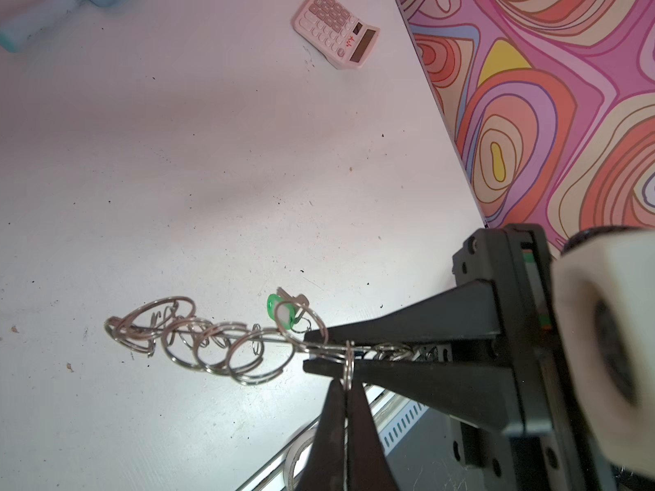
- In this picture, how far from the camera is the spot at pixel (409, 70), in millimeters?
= 632
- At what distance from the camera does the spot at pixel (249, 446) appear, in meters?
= 0.39
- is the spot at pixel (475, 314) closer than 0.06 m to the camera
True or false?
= false
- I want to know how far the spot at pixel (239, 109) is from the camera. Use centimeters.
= 45
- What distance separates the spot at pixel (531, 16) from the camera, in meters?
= 0.51
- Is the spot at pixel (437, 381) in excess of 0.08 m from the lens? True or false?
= true
